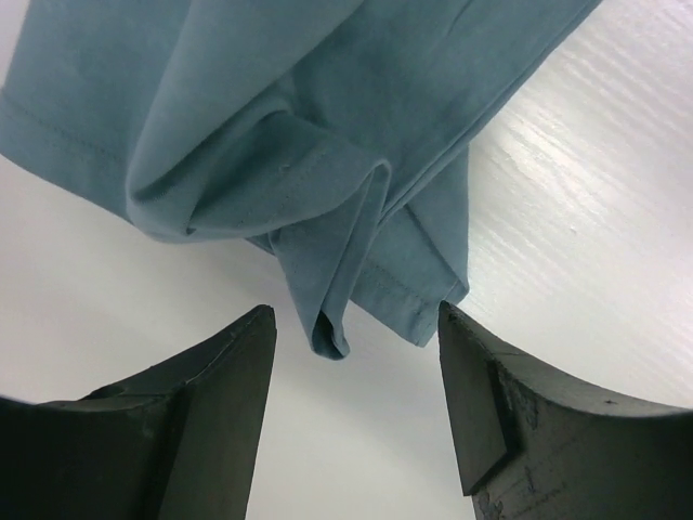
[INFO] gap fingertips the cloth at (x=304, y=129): 71 millimetres
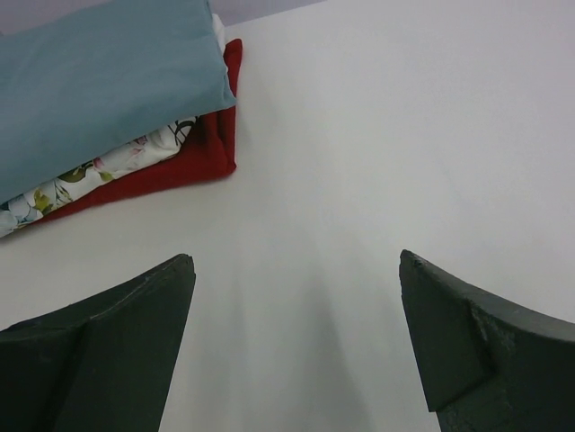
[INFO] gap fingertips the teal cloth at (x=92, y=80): 248 millimetres
